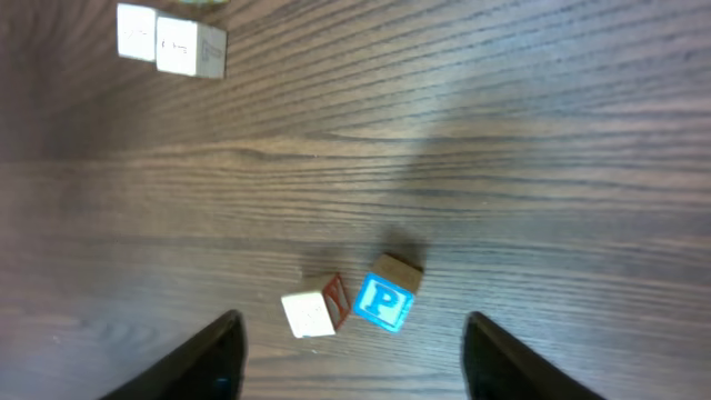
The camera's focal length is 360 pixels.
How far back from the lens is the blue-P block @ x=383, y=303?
I'd estimate 20.4 centimeters.

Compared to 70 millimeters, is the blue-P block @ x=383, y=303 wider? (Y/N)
N.

